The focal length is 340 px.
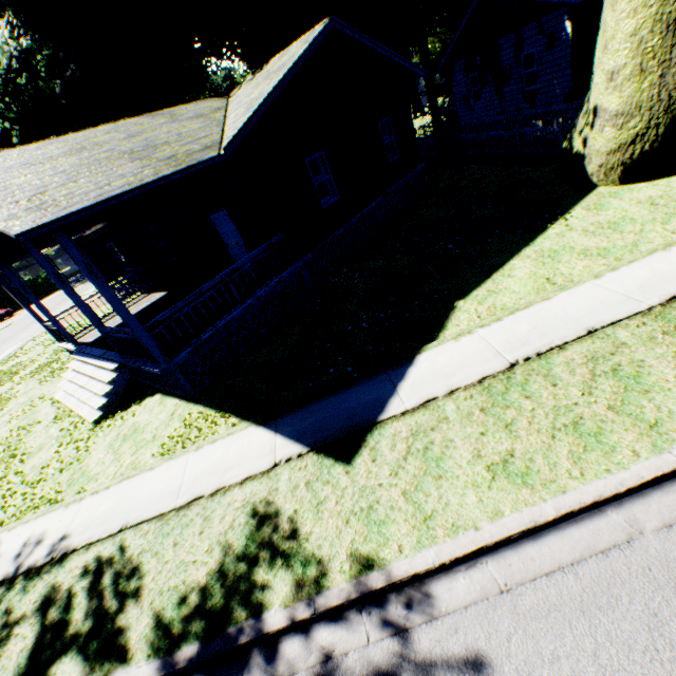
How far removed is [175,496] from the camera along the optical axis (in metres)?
5.60

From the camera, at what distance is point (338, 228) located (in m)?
12.0

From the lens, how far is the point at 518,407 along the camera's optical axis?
454 cm

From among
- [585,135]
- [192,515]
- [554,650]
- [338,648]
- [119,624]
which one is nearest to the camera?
[554,650]

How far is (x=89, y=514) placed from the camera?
6.05 metres

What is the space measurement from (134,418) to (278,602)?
669 centimetres

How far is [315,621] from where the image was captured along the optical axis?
3.51 metres

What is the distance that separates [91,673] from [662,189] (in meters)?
13.4

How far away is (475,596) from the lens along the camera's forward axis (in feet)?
10.5

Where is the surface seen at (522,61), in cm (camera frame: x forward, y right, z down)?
(1644, 896, -1343)

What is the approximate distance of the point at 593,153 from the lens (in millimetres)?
9211

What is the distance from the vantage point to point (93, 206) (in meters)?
6.05

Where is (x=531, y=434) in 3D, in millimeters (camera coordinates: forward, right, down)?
(4152, 2381, 1187)

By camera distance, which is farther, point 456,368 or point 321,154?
point 321,154

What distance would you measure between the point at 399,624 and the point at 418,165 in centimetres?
1744

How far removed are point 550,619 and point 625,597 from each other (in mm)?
635

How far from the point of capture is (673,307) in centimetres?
491

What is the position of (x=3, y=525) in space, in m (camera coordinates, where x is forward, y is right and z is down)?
(6.94, -6.86, 3.85)

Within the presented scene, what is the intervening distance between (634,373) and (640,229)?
14.9ft

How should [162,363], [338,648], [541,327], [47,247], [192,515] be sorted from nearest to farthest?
1. [338,648]
2. [192,515]
3. [541,327]
4. [162,363]
5. [47,247]

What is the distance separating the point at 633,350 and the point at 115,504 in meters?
8.56

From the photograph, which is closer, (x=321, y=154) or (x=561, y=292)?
(x=561, y=292)

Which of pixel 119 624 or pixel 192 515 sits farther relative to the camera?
pixel 192 515
